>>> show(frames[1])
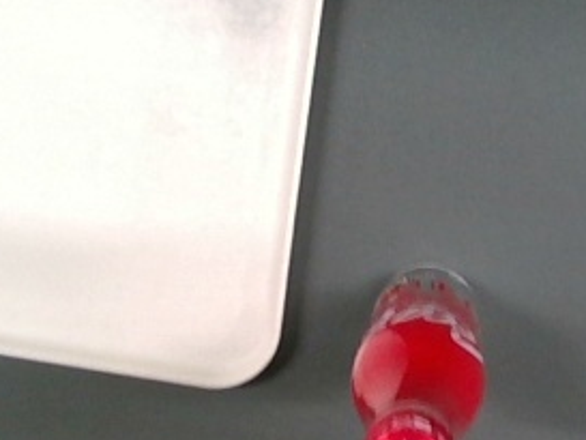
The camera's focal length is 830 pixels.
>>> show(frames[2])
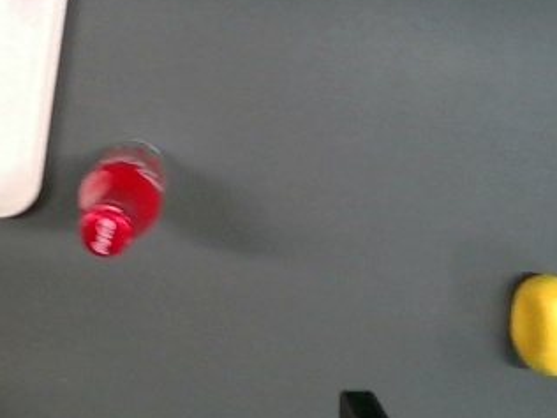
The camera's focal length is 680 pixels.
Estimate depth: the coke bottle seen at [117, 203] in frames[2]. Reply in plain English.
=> Roughly 379 millimeters from the viewpoint.
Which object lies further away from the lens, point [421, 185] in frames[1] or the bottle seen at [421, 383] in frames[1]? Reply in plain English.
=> Point [421, 185] in frames[1] sits farther back.
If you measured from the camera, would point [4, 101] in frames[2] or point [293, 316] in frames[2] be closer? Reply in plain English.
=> Point [4, 101] in frames[2] is closer to the camera.
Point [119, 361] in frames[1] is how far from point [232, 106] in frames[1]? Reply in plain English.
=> Straight line: 145 millimeters.
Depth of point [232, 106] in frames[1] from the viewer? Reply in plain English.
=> Depth: 419 millimeters.
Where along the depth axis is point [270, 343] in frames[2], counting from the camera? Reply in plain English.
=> 586 millimeters.
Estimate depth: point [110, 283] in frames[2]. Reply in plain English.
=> Point [110, 283] in frames[2] sits about 553 millimeters away.
